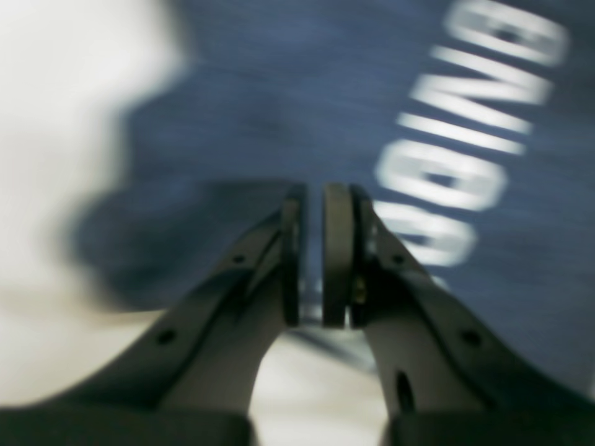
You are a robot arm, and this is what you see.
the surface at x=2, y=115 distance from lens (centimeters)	19.1
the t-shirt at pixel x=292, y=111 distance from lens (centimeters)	15.6
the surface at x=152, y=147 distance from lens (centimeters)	17.0
